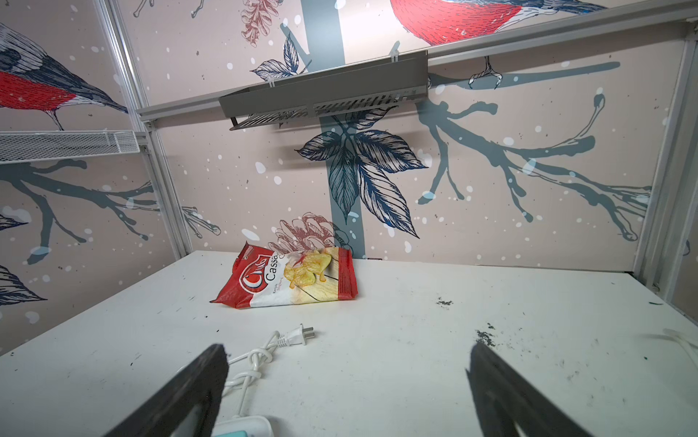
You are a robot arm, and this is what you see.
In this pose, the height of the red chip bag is 5.9 cm.
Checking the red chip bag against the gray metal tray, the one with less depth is the gray metal tray.
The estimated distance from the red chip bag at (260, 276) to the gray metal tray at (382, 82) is 41.9 cm.
